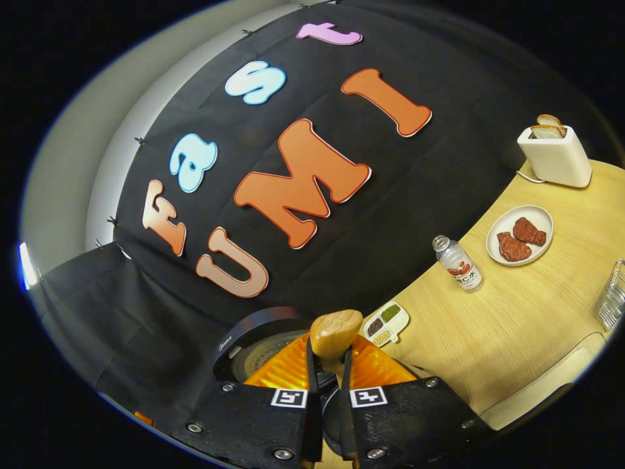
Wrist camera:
Does pixel (197,283) or the wooden spoon seen at (334,330) sit farther from the camera?
[A] the wooden spoon seen at (334,330) [B] pixel (197,283)
Answer: B
Does pixel (294,390) or pixel (378,247) sit farther from the camera?
[A] pixel (294,390) [B] pixel (378,247)
Answer: B
Does pixel (338,323) or pixel (230,259) sit farther from the camera?
[A] pixel (230,259) [B] pixel (338,323)
Answer: A
distance camera pixel (201,121)
[A] 59 cm [B] 30 cm
Answer: A
Checking: how far is pixel (351,258) from my camera right now?
[A] 68 cm [B] 32 cm
Answer: A
Tell me the distance between pixel (351,258) and pixel (338,323).
[A] 188 cm [B] 59 cm [C] 105 cm
Answer: B
